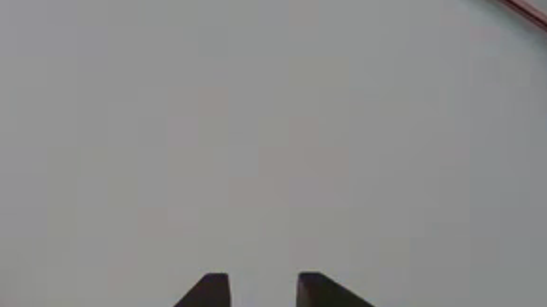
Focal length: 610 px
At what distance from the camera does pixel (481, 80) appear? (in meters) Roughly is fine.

About 0.26 m

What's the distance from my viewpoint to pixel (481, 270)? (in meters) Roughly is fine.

About 0.24 m

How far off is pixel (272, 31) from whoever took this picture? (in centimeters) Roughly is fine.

About 28 cm

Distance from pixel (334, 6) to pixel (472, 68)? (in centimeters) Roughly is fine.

About 6 cm

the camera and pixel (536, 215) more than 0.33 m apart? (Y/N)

N

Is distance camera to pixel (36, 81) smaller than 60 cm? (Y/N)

Y

